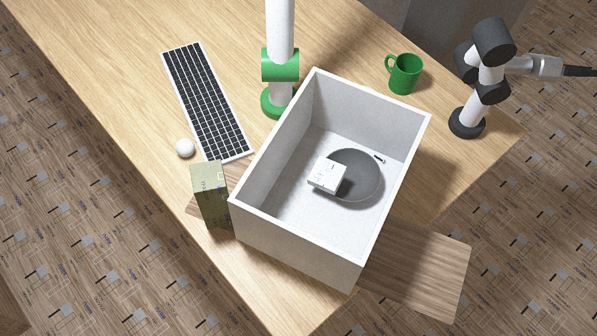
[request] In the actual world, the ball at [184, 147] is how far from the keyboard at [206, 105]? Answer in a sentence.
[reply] From the ball at [184, 147] to the keyboard at [206, 105] it is 6.6 inches.
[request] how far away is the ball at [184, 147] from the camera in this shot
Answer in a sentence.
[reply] The ball at [184, 147] sits 46.9 inches from the camera.
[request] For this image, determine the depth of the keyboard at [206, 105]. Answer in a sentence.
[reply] From the lens, the keyboard at [206, 105] is about 51.1 inches away.
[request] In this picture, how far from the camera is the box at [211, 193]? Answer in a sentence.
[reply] From the look of it, the box at [211, 193] is 38.2 inches from the camera.
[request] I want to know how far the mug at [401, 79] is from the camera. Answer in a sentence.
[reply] The distance from the camera to the mug at [401, 79] is 51.0 inches.
